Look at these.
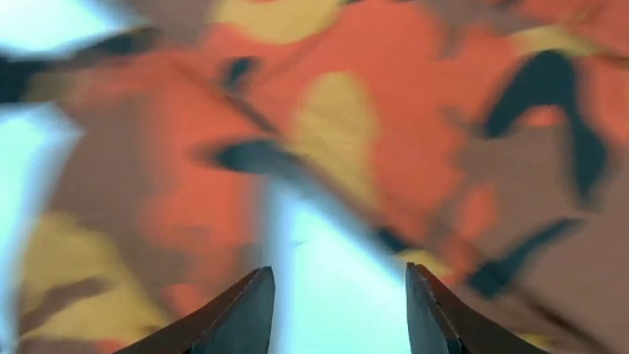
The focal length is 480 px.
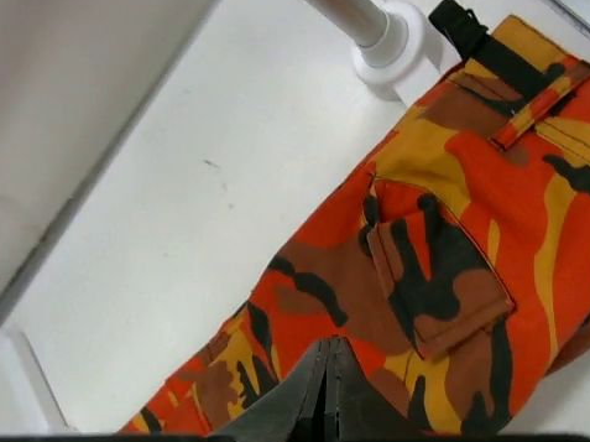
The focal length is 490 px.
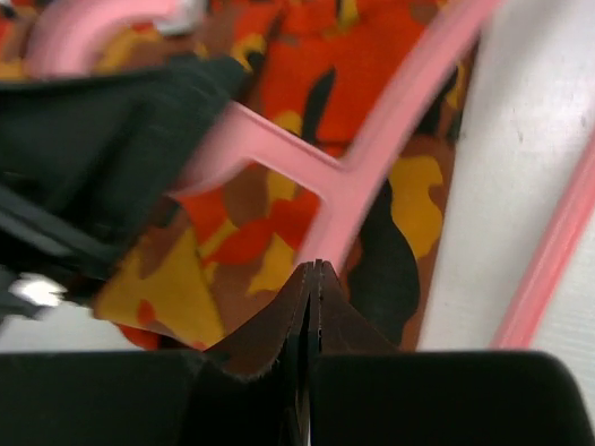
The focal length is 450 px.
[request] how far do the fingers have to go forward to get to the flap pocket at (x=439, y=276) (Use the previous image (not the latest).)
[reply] 82 mm in the pointing direction.
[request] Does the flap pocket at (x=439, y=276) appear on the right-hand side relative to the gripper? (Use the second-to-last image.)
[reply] Yes.
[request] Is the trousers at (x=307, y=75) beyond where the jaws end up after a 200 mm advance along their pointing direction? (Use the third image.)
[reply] No.
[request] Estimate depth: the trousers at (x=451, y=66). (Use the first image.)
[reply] 251 mm or so.
